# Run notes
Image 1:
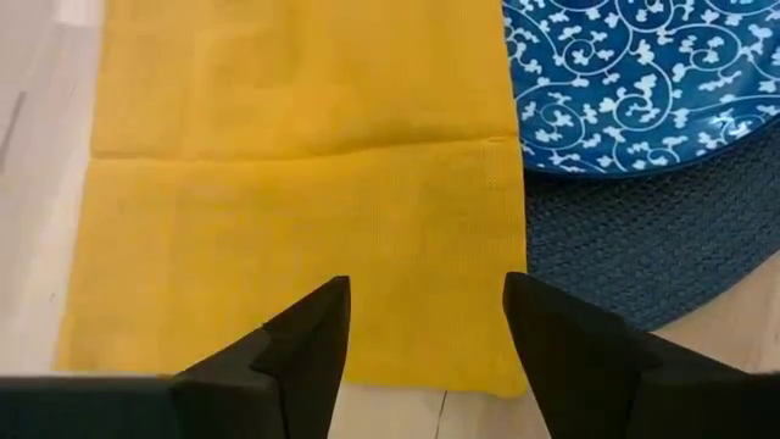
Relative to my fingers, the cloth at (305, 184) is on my left.
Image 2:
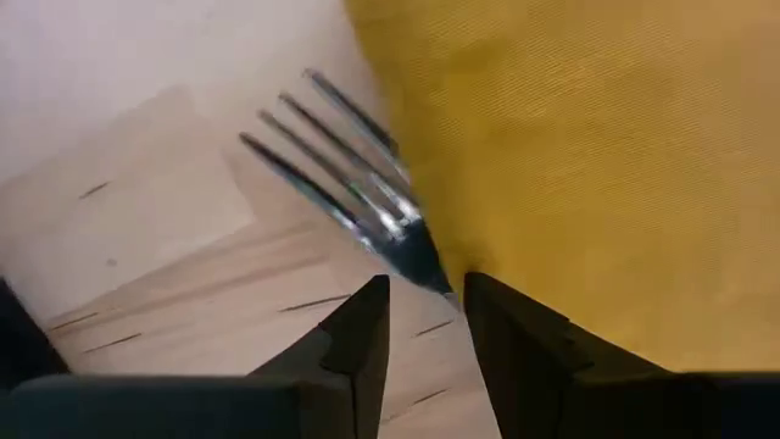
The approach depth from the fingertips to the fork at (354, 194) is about 1.2 centimeters.
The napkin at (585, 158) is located 5.3 centimeters from the end effector's fingertips.
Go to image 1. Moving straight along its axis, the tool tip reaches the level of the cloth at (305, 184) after 9.1 centimeters.
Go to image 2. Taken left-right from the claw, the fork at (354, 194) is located 2.1 centimeters left.
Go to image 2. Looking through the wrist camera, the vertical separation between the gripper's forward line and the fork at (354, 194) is 2.5 centimeters up.
